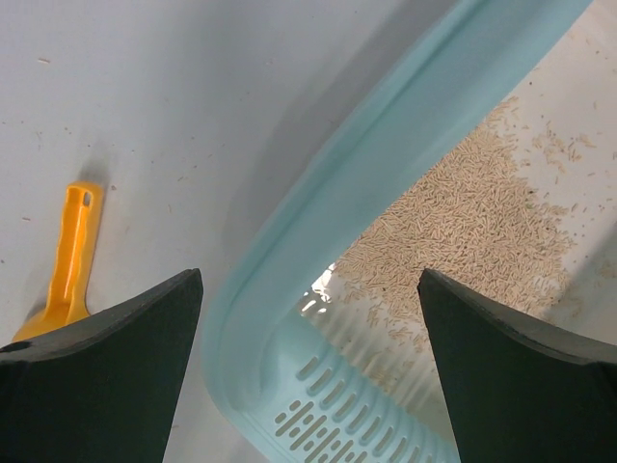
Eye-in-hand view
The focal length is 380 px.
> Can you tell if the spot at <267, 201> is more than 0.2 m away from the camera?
yes
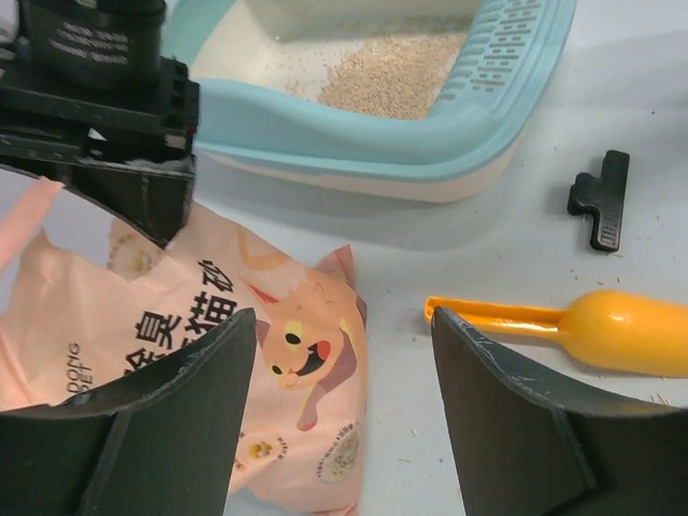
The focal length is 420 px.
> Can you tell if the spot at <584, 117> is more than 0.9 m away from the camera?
no
